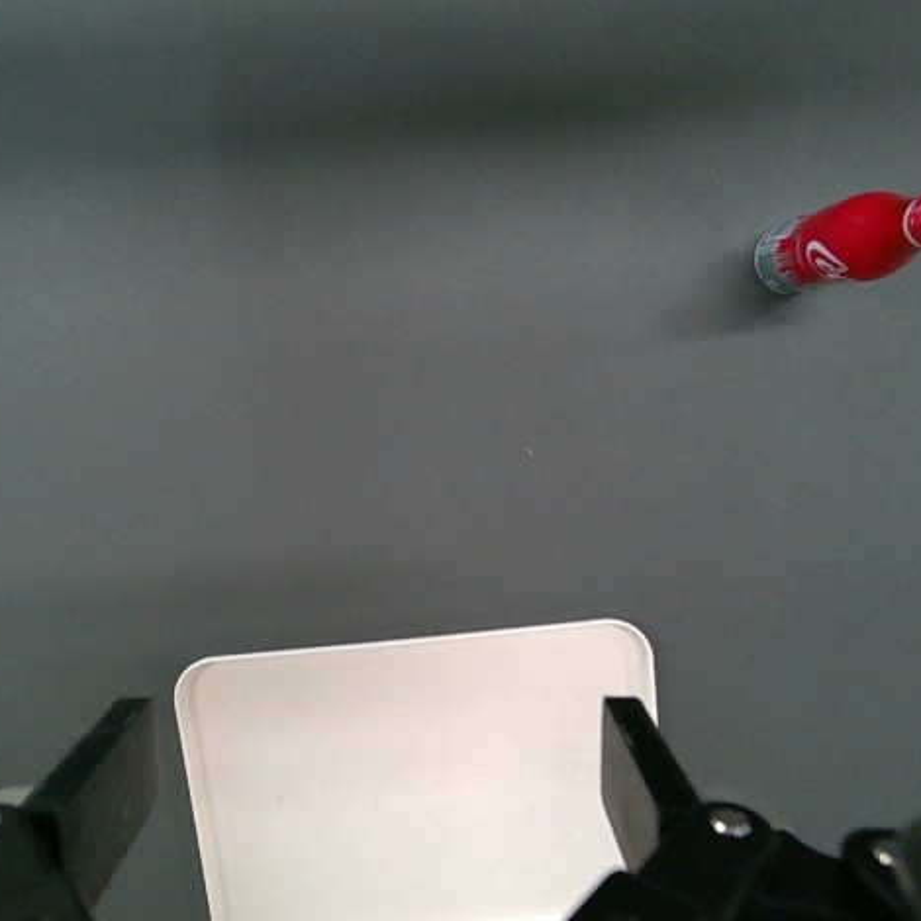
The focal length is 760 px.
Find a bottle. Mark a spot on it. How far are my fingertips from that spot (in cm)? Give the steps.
Where the fingertips would meet: pixel (371, 711), depth: about 15.5 cm
Bottle: pixel (865, 236), depth: about 42.3 cm
Forward = object depth - fingertip depth = 42.3 - 15.5 = 26.8 cm
Right of the fingertips: about 26.2 cm
Down from the fingertips: about -17.5 cm
Total distance = sqrt(forward^2 + right^2 + down^2) = sqrt(26.8^2 + 26.2^2 + (-17.5)^2) = 41.4 cm
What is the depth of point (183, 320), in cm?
55.8
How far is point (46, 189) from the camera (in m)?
0.55
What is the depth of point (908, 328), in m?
0.56
